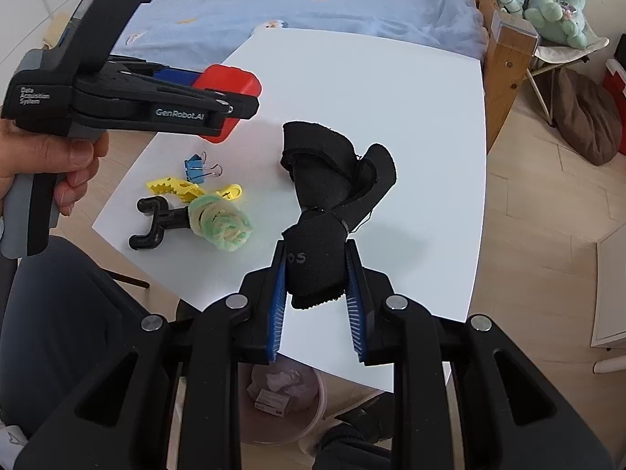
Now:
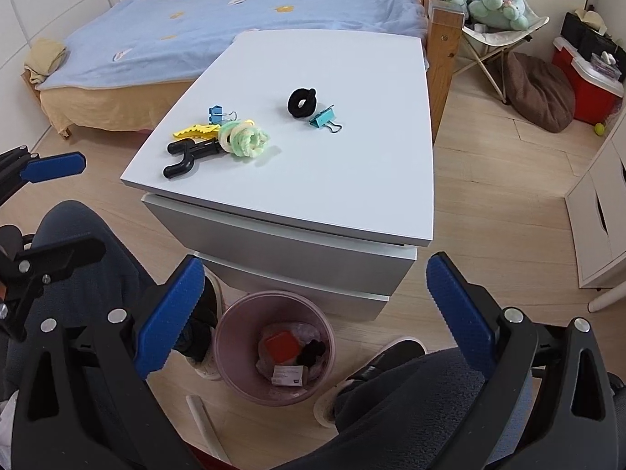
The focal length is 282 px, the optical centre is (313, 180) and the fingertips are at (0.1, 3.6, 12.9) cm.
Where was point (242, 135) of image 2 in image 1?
[214, 222]
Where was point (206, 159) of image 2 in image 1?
[178, 231]
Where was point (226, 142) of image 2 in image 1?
[196, 223]
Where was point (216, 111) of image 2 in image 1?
[193, 164]
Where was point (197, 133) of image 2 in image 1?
[171, 190]
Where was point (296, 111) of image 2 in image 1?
[298, 182]
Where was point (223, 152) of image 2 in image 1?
[194, 233]
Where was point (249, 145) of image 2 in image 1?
[223, 238]
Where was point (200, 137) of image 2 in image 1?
[175, 197]
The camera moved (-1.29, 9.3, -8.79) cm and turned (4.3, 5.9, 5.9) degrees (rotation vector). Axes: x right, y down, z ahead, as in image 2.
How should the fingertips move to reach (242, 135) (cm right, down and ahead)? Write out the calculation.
Same point in image 1: (214, 222)
Lens distortion: small
Corrected for the turn = (214, 222) rotated by (-4.3, -5.9, -5.9) degrees = (185, 258)
Shift in y = 258 − 135 = 123 px
Pixels from centre = 258 − 180 = 78 px
Depth = (focal length × move down − pixels from centre × move ahead) / shift = (282 × 9.3 − 78 × (-8.79)) / 123 = (2622.6 − (-685.62)) / 123 = 3308.22 / 123 = 26.9 cm
Right of the camera ≈ -7.0 cm
Down from the camera ≈ -4.4 cm
From the fingertips = (right, down, depth) − fingertips = (-7.0, -4.4, 26.9) − (0.1, 3.6, 12.9) = (-7.1, -8.0, 14.0) cm
Is that point where the fingertips would close? no
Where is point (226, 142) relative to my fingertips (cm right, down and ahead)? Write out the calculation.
Same point in image 1: (196, 223)
Lens distortion: small
Corrected for the turn = (196, 223) rotated by (-4.3, -5.9, -5.9) degrees = (165, 262)
Shift in y = 262 − 142 = 120 px
Pixels from centre = 262 − 180 = 82 px
Depth = (focal length × move down − pixels from centre × move ahead) / shift = (282 × 9.3 − 82 × (-8.79)) / 120 = (2622.6 − (-720.78)) / 120 = 3343.38 / 120 = 27.9 cm
Right of the camera ≈ -9.0 cm
Down from the camera ≈ -3.8 cm
From the fingertips = (right, down, depth) − fingertips = (-9.0, -3.8, 27.9) − (0.1, 3.6, 12.9) = (-9.1, -7.4, 15.0) cm
Is that point where the fingertips would close? no
